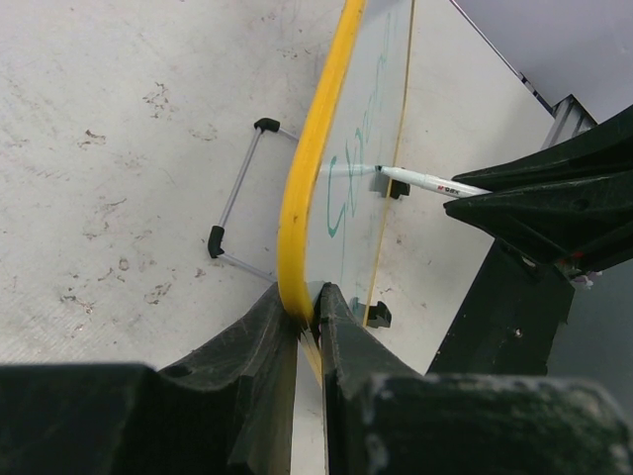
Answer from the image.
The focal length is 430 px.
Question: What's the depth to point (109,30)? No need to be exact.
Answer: Maybe 38 cm.

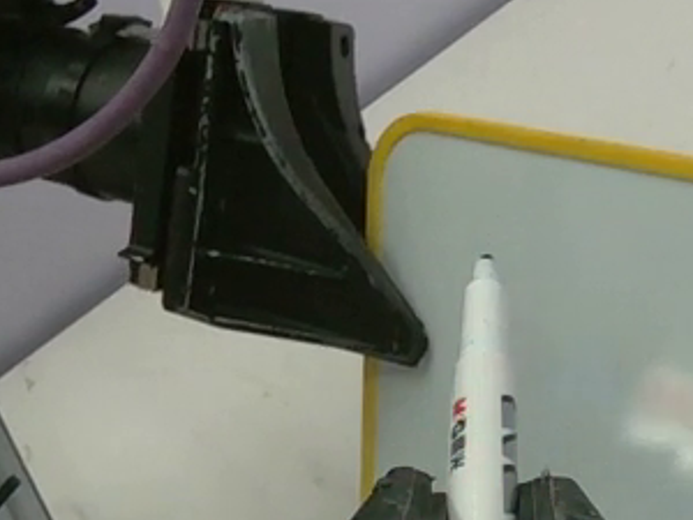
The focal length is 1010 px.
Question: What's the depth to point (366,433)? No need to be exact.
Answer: Maybe 36 cm.

